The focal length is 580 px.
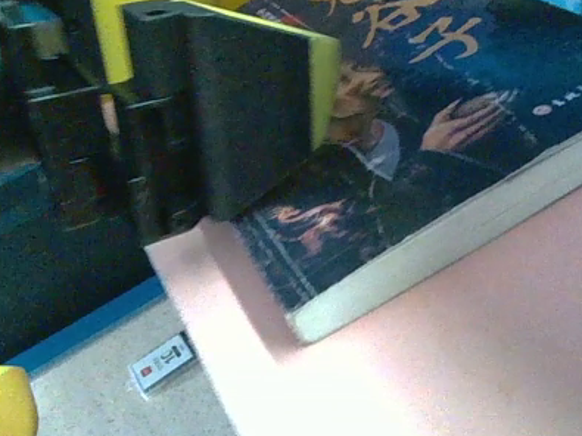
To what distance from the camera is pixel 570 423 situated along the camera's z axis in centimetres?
11.5

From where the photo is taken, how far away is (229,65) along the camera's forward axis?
0.145 m

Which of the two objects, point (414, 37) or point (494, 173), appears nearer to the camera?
point (494, 173)

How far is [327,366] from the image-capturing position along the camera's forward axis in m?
0.143

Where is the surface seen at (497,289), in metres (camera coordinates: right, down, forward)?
(0.052, 0.018, 0.145)

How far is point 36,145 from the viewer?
16.6cm

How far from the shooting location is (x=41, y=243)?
29.45 inches

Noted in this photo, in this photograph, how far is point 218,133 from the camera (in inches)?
5.99

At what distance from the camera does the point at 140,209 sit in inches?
6.18

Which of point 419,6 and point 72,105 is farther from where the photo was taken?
point 419,6

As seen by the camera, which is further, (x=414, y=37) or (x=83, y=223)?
(x=414, y=37)

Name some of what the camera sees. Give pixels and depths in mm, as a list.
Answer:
- dark navy portrait book (470, 117): 175 mm
- small white-and-black card (159, 363): 699 mm

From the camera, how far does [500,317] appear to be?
0.454 ft

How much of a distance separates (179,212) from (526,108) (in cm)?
10.7

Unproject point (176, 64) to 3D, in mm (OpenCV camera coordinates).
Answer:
(-29, -39, 143)

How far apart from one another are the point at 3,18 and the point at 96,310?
735mm

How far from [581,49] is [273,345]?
5.34 inches

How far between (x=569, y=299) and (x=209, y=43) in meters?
0.106
